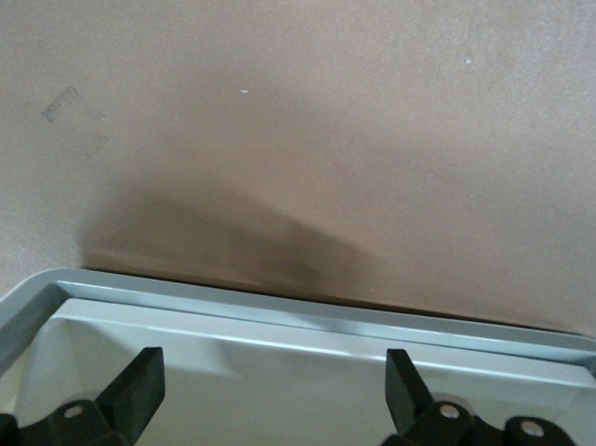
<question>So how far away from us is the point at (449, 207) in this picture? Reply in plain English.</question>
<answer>Approximately 158 mm.</answer>
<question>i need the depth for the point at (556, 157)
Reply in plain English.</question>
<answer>144 mm or so.</answer>
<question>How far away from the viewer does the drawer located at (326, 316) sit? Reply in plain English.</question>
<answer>171 mm from the camera.</answer>
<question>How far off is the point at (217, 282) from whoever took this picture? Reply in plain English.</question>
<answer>Its depth is about 186 mm.</answer>
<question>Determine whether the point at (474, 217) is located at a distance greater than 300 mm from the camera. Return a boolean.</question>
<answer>false</answer>
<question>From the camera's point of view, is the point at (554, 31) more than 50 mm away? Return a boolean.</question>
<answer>true</answer>
